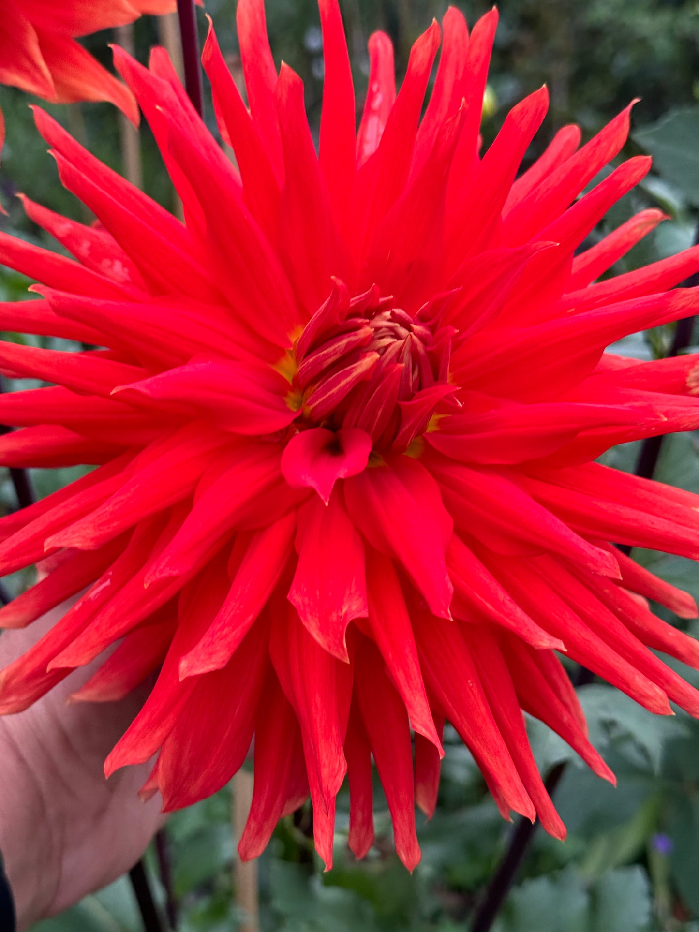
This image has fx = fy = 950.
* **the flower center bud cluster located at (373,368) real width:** 42 mm.
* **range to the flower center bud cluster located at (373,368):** 257 mm.
